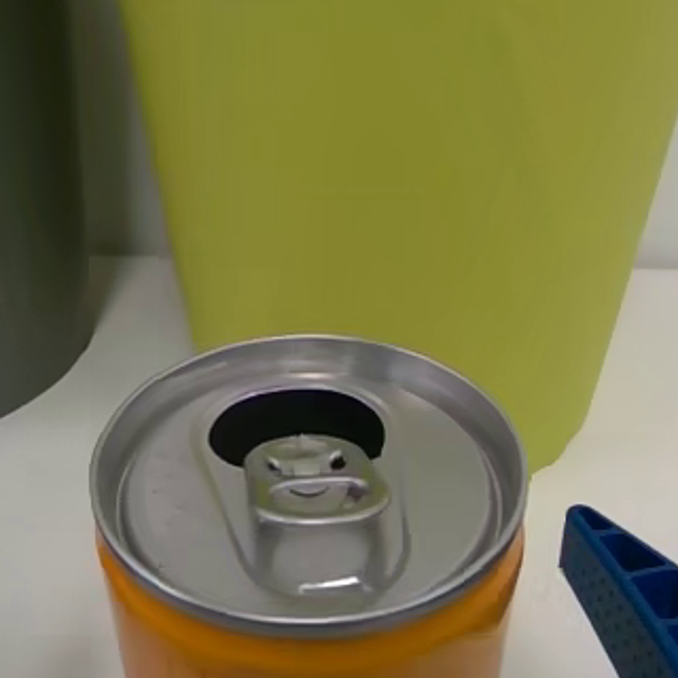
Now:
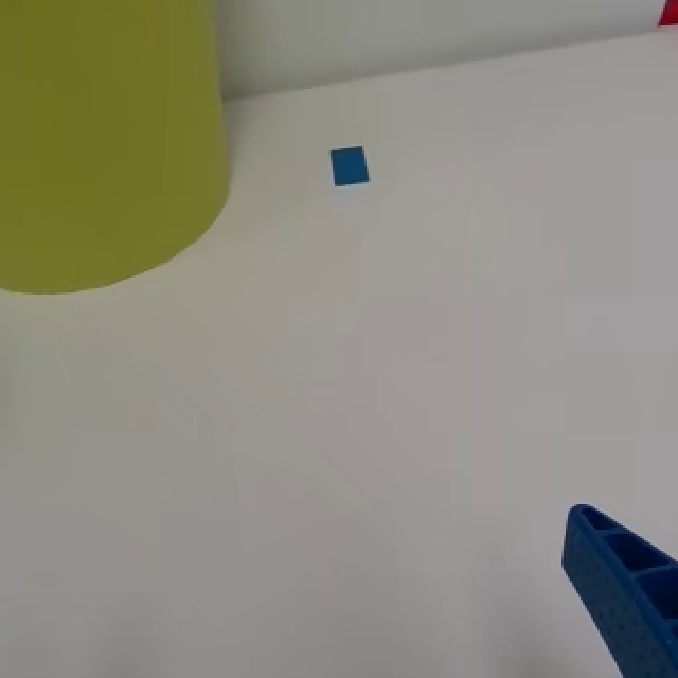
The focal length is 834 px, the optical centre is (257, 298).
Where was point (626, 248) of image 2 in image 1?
out of view
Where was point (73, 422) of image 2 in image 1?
out of view
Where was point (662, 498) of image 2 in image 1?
out of view
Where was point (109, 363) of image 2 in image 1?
hidden
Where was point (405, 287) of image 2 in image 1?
out of view
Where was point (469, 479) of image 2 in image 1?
out of view
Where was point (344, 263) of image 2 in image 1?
out of view
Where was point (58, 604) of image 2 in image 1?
out of view
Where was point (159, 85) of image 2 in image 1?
[601, 230]
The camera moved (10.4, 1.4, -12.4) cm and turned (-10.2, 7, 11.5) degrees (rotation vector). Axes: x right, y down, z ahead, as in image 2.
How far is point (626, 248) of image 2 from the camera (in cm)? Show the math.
Same point in image 1: out of view, so can't triangulate
Depth ≈ 38.0 cm
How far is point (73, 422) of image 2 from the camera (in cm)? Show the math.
Same point in image 1: out of view, so can't triangulate
Depth ≈ 34.7 cm
